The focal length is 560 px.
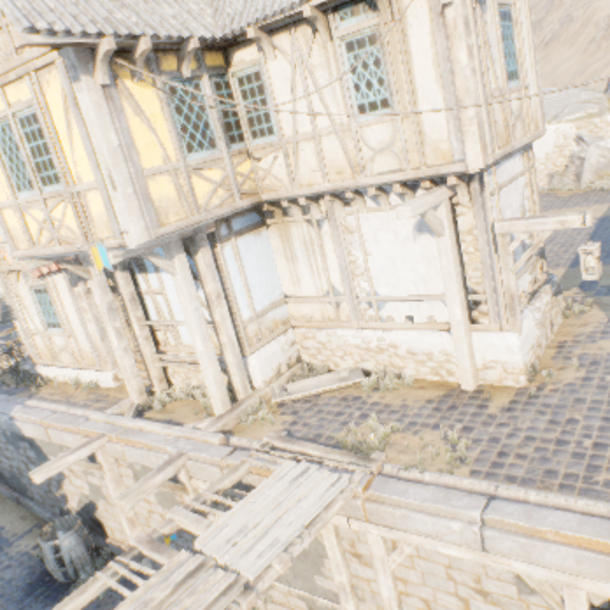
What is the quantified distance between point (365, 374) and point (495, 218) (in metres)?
4.33

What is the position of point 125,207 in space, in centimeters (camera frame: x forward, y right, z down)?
(891, -277, -152)

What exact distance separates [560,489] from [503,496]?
73 centimetres

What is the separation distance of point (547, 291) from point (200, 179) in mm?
7241

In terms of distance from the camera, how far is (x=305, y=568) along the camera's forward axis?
9.66m

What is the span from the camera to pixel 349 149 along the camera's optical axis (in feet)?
31.8

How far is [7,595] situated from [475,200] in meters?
13.3

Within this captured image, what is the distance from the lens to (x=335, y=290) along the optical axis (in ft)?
38.8

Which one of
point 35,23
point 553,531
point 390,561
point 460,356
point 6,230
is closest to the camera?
point 553,531

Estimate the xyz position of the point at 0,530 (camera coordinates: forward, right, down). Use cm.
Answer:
(1548, -794, 591)

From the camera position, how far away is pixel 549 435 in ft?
27.4

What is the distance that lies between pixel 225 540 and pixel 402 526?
2.40 meters

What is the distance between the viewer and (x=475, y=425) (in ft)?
29.9

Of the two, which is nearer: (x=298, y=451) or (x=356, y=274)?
(x=298, y=451)

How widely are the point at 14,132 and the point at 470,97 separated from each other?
7528mm

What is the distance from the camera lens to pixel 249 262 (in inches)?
468

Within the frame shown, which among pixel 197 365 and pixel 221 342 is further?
pixel 197 365

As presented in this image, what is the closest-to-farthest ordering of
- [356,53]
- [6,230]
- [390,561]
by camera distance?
[390,561] → [356,53] → [6,230]

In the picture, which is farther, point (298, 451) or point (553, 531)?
point (298, 451)

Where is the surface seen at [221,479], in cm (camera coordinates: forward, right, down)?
(922, -131, 280)

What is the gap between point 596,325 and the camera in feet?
37.5

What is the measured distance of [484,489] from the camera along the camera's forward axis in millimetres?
7545

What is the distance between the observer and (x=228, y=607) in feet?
21.7
